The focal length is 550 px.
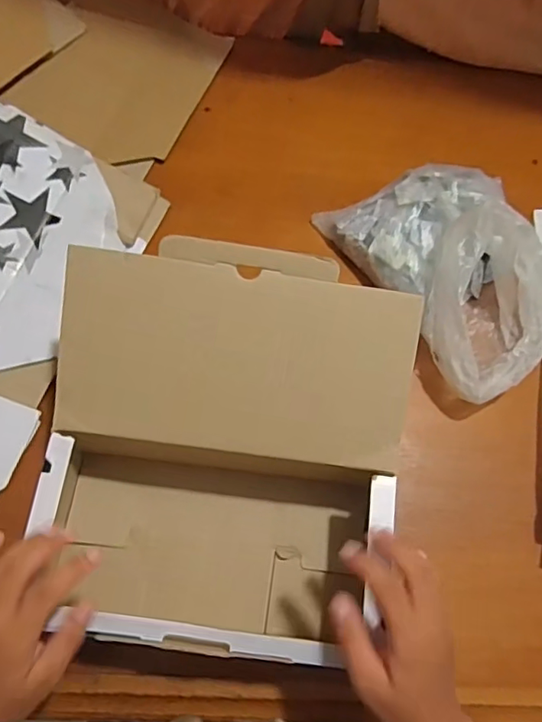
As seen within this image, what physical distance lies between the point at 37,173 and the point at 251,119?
10.35 inches

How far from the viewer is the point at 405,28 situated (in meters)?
0.698

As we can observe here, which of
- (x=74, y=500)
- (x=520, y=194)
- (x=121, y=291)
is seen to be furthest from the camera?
(x=520, y=194)

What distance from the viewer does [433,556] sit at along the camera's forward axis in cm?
52.5

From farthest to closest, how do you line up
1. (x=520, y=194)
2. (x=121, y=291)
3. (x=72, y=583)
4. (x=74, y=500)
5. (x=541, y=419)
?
(x=520, y=194) → (x=541, y=419) → (x=74, y=500) → (x=121, y=291) → (x=72, y=583)

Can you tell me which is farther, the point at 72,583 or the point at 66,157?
the point at 66,157

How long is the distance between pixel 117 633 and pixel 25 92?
56.7 cm

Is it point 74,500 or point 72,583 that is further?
point 74,500

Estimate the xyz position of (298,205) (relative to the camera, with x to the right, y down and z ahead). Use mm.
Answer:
(33, -183, 664)

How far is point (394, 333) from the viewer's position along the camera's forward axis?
0.440 m

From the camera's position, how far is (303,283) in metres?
0.436

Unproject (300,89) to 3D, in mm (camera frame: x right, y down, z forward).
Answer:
(37, -340, 711)

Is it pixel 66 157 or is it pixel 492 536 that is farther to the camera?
pixel 66 157

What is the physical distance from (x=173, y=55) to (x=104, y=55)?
0.274 ft

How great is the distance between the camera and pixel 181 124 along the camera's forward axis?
2.224 feet

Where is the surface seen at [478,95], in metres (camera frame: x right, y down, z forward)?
(0.274, -0.350, 0.744)

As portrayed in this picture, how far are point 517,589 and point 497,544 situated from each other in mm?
43

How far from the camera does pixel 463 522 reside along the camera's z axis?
1.763 ft

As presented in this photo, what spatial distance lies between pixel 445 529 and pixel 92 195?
0.503 meters

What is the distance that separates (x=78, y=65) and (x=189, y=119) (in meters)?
0.138

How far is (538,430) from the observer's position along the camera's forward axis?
56.4 cm

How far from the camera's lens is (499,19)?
69.5cm

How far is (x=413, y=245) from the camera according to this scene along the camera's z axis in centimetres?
58.6
